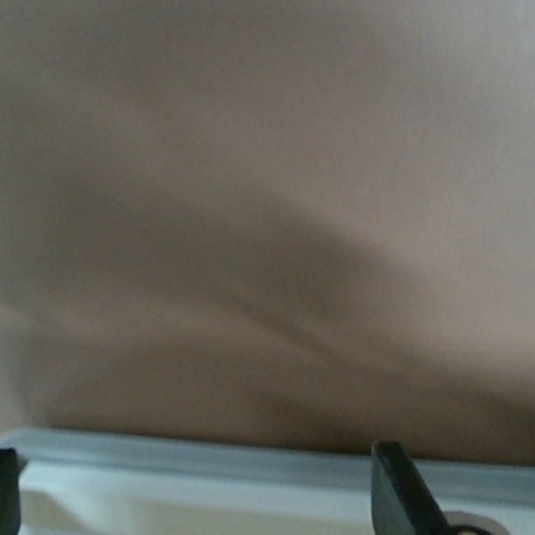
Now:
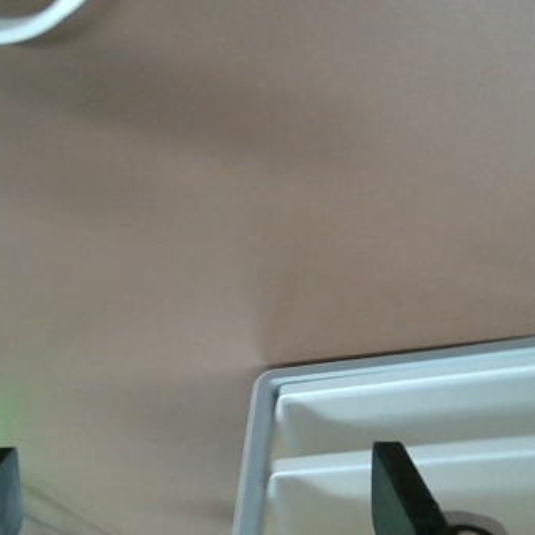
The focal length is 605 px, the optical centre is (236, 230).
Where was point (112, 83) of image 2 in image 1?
out of view
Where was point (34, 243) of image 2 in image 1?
out of view
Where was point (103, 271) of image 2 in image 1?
out of view
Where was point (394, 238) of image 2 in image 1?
[259, 210]
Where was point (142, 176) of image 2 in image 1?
out of view
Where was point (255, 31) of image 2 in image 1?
out of view
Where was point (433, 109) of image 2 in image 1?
out of view
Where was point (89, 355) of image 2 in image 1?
out of view
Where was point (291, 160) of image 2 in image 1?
out of view
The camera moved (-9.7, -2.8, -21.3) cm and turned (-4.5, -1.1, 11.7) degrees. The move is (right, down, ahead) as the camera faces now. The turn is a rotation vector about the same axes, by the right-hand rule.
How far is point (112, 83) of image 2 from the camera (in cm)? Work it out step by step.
In image 1: out of view, so can't triangulate
Depth by eye ≈ 36.8 cm
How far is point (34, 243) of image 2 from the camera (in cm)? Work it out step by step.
In image 1: out of view, so can't triangulate
Depth by eye ≈ 44.8 cm
